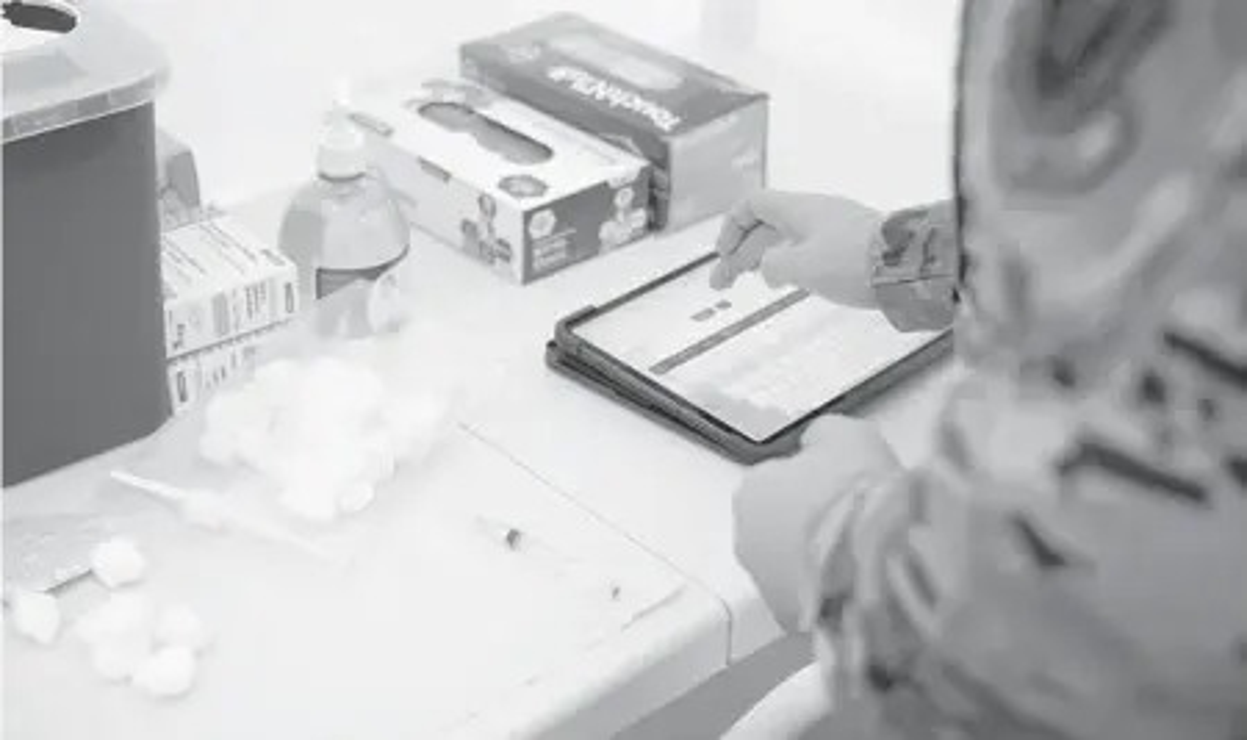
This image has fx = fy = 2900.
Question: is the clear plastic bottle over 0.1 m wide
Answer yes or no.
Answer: No.

